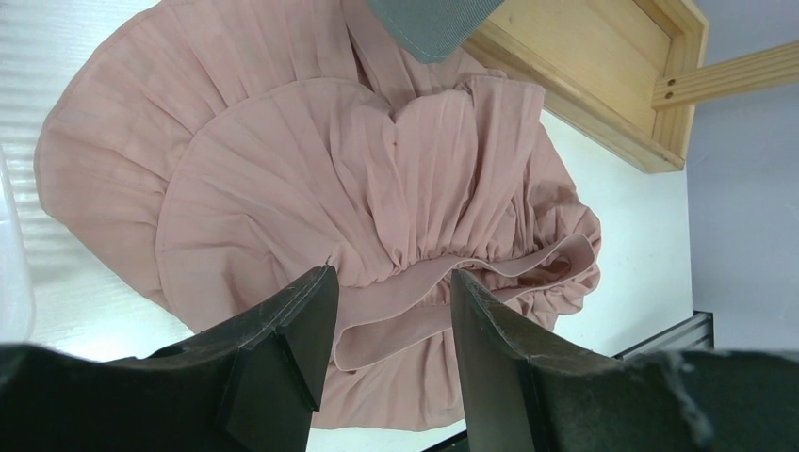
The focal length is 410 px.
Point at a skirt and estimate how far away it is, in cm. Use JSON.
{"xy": [312, 180], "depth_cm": 32.4}
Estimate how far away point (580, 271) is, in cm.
36.3
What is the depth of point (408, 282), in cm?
33.0
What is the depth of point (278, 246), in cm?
30.2
